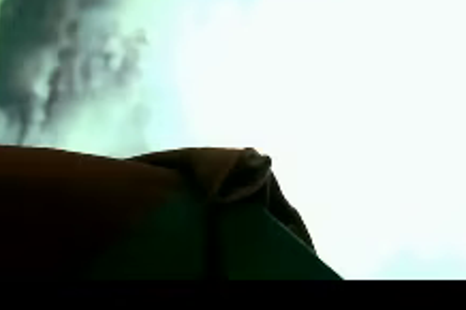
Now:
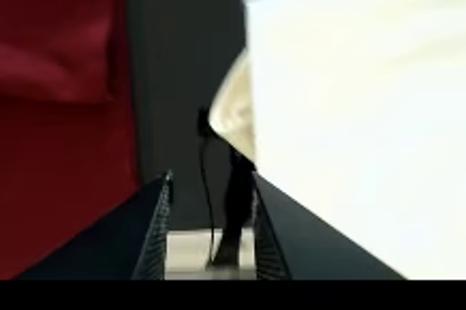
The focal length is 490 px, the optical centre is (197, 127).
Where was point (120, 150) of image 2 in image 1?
out of view
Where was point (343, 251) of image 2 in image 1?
on the gripper
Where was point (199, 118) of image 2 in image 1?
out of view
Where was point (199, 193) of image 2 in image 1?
out of view
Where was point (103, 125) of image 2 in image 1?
out of view
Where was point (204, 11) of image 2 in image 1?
out of view
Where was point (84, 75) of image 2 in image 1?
out of view
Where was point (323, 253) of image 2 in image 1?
on the gripper
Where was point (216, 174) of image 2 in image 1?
out of view
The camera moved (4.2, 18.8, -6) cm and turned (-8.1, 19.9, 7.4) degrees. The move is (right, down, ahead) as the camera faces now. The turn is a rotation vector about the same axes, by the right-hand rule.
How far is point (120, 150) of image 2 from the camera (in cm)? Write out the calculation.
Same point in image 1: out of view, so can't triangulate
Depth by eye: about 41.6 cm
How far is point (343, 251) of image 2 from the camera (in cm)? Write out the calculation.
Same point in image 1: it moves with the camera, so can't triangulate
Depth by eye: about 11.0 cm
